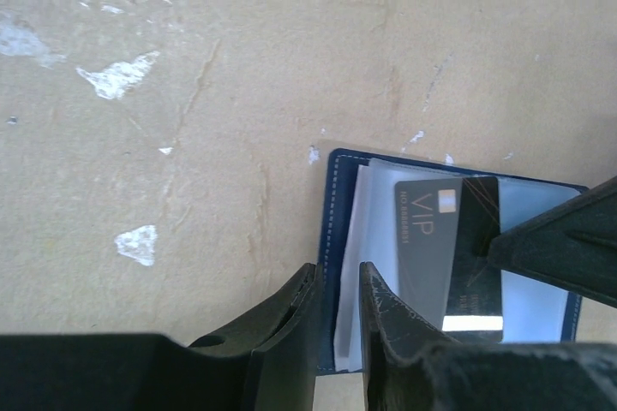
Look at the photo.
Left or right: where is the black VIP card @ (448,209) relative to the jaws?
Right.
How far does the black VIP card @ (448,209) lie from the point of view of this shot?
~17.8 cm.
